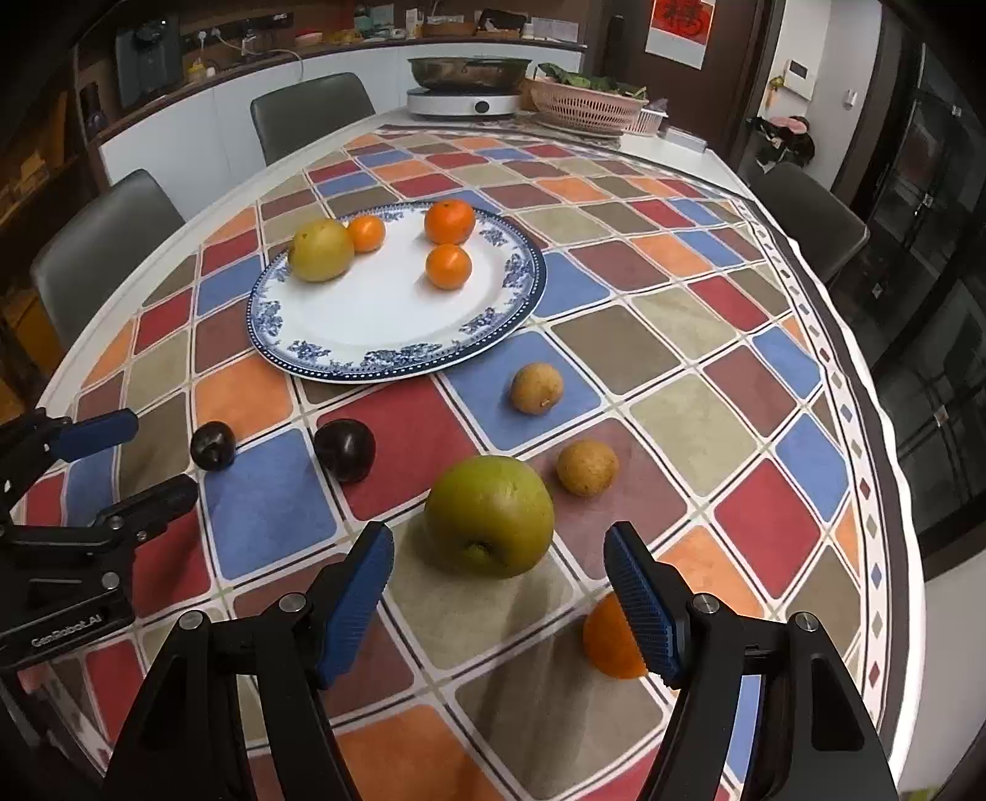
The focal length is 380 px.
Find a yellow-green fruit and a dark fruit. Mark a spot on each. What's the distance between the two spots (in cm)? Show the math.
Yellow-green fruit: at (487, 510), depth ≈ 12.4 cm
Dark fruit: at (344, 443), depth ≈ 15.8 cm
Gap across the image ≈ 6.7 cm
Depth gap = 15.8 - 12.4 = 3.4 cm
Total distance = sqrt(gap across the image^2 + depth gap^2) = sqrt(6.7^2 + 3.4^2) = 7.5 cm
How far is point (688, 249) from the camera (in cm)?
32.8
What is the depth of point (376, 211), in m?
0.299
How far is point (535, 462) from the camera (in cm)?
18.5
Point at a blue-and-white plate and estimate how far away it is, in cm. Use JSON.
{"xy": [378, 321], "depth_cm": 22.9}
